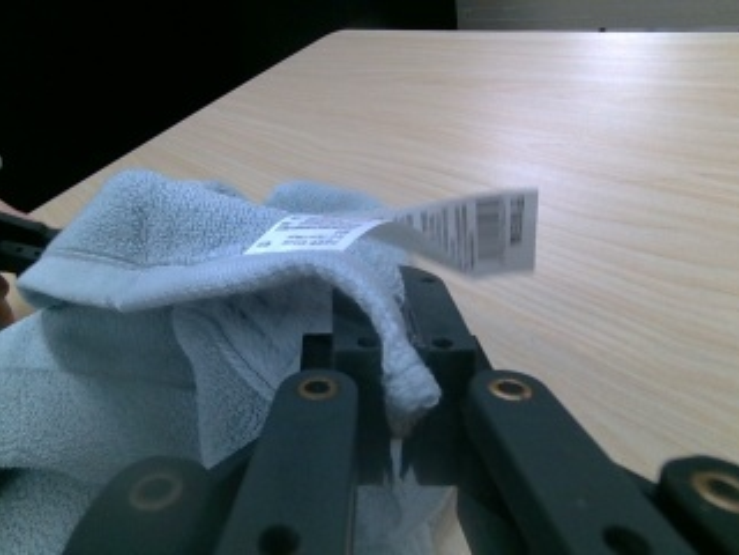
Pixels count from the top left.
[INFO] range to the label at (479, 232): 187 mm
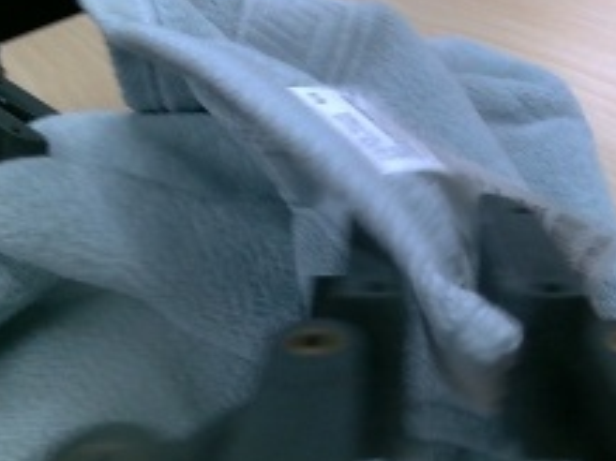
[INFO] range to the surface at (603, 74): 310 mm
